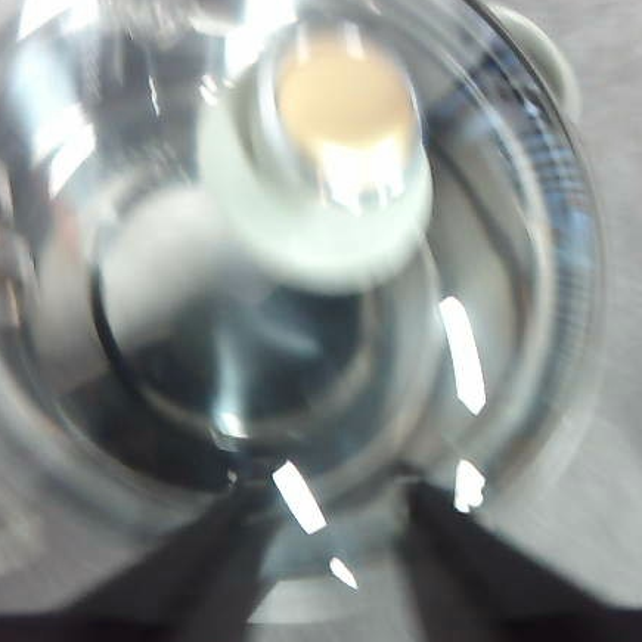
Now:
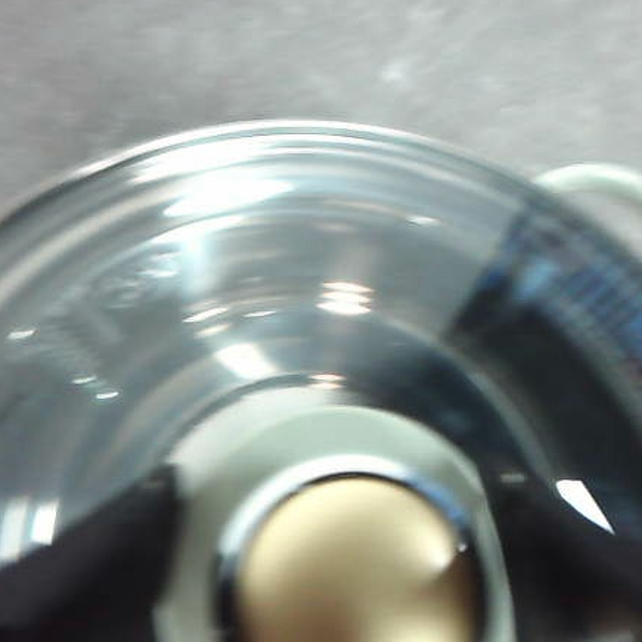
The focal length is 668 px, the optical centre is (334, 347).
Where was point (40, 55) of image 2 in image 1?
out of view
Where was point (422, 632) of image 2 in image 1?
[394, 137]
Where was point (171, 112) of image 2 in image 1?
out of view
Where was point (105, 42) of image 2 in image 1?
out of view
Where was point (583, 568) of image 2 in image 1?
on the gripper
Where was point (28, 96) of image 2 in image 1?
out of view
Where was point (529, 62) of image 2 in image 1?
out of view
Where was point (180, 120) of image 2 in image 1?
out of view
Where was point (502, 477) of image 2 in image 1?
on the gripper
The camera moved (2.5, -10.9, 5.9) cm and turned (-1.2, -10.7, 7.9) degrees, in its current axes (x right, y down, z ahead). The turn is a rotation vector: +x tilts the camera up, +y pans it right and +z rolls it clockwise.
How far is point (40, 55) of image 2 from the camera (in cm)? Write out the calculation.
Match in image 1: out of view, so can't triangulate
Depth by eye: about 34.6 cm
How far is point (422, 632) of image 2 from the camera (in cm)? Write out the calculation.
Match in image 1: (394, 137)
Lens distortion: small
With the camera's turn undone = (394, 137) rotated by (1.2, 10.7, -7.9) degrees = (492, 99)
Shift in y = 99 - 632 = -533 px
Pixels from centre = 99 - 347 = -248 px
Depth = (focal length * move down - pixels from centre * move ahead) / shift = (668 * (-10.9) - (-248) * 5.9) / (-533) = (-7281.2 - (-1463.2)) / (-533) = -5818 / (-533) = 10.9 cm
